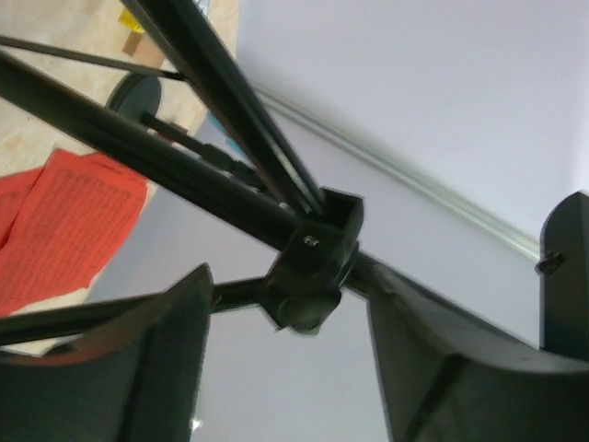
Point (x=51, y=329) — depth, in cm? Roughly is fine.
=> ~17 centimeters
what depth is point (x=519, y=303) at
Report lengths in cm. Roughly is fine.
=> ~94 centimeters
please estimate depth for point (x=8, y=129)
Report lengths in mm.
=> ~328 millimeters
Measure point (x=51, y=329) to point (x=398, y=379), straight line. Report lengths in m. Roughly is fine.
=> ~0.15 meters
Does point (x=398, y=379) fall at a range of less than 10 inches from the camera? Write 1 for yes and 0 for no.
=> 1
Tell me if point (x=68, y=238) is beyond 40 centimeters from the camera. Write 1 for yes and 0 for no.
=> 1
